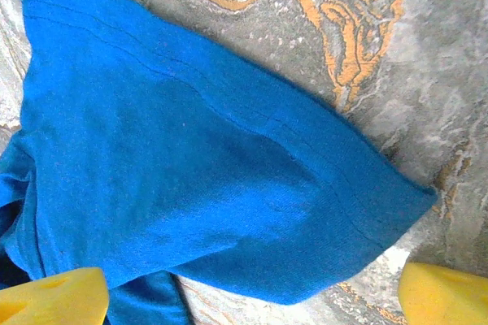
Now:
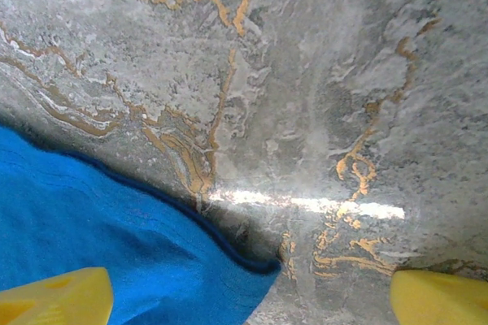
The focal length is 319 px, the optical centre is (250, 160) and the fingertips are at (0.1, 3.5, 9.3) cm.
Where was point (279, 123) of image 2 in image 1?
out of view
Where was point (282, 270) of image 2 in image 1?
[435, 204]
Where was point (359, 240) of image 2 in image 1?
out of view
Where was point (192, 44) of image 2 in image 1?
out of view
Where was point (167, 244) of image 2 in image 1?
[280, 155]
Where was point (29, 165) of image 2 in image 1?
[140, 46]
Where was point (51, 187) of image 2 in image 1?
[155, 76]
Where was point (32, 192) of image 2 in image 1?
[128, 88]
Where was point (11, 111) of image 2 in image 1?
out of view
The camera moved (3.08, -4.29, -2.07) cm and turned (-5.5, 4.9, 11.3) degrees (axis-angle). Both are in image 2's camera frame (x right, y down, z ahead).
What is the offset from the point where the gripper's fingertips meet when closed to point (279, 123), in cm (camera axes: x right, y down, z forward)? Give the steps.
Match in image 1: out of view, so can't triangulate
Depth ~ 8.2 cm
Right of the camera = (x - centre x) * depth / focal length = (279 - 250) * 8.2 / 319 = 0.7 cm
Down from the camera = (y - centre y) * depth / focal length = (123 - 160) * 8.2 / 319 = -1.0 cm
Offset = (right, down, depth) - fingertips = (0.7, -1.0, 8.2) - (0.1, 3.5, 9.3) = (0.6, -4.5, -1.1) cm
Between the fingers? no
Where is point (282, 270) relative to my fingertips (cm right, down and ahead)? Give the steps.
Match in image 1: (435, 204)
Lens distortion: small
Without the rotation = (435, 204) rotated by (5.5, -4.9, -11.3) degrees = (402, 139)
Disparity in y = 139 - 270 = -131 px
Pixels from centre = 139 - 160 = -21 px
Depth = (focal length * move down - pixels from centre * move ahead) / disparity = (319 * (-4.29) - (-21) * (-2.07)) / (-131) = (-1368.51 - 43.47) / (-131) = -1411.98 / (-131) = 10.8 cm
Right of the camera = (x - centre x) * depth / focal length = (282 - 250) * 10.8 / 319 = 1.1 cm
Down from the camera = (y - centre y) * depth / focal length = (270 - 160) * 10.8 / 319 = 3.7 cm
Offset = (right, down, depth) - fingertips = (1.1, 3.7, 10.8) - (0.1, 3.5, 9.3) = (1.0, 0.2, 1.5) cm
Between the fingers? maybe
